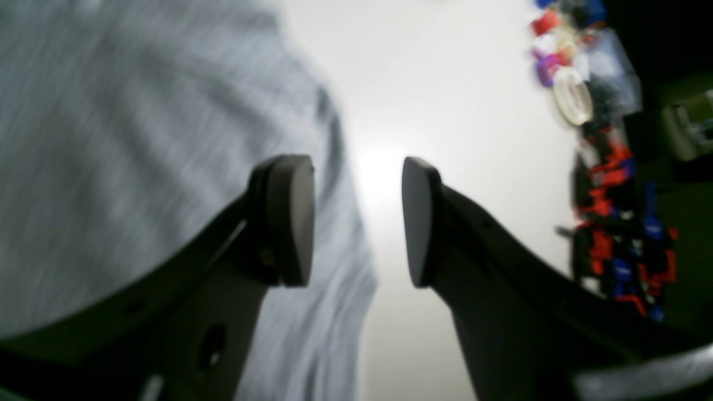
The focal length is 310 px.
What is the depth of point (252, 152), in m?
0.21
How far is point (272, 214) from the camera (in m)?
0.08
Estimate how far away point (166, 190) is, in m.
0.18
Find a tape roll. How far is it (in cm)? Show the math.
Position in the image: (574, 101)
Edges: (558, 68), (584, 123)
Size in pixels = √((584 - 558)² + (123 - 68)²) = 61 px
True size ≈ 11.9 cm
Depth = focal length × true size / size in pixels = 310 × 11.9 / 61 = 60.5 cm
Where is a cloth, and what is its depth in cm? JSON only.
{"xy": [140, 111], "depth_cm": 17.8}
